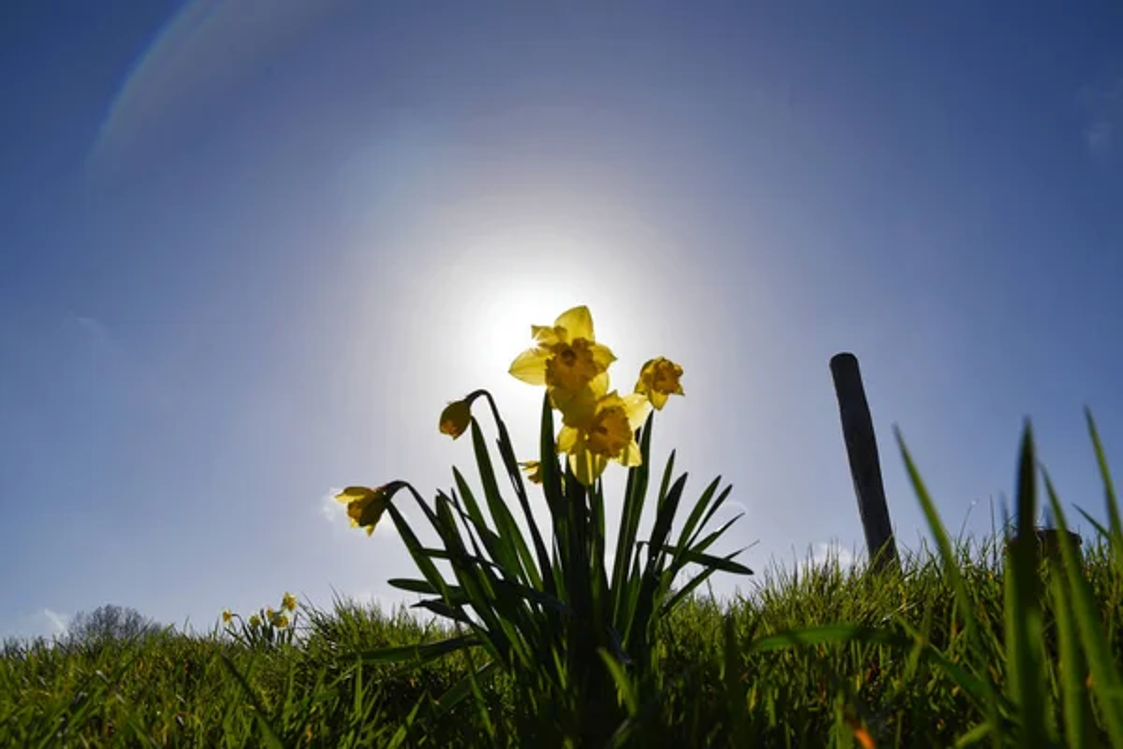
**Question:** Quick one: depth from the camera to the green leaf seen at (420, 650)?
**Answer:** 89.8 cm

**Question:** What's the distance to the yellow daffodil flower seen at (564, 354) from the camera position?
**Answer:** 86.1 cm

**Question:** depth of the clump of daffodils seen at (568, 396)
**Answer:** 85.0 cm

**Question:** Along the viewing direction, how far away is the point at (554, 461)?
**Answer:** 88.9 cm

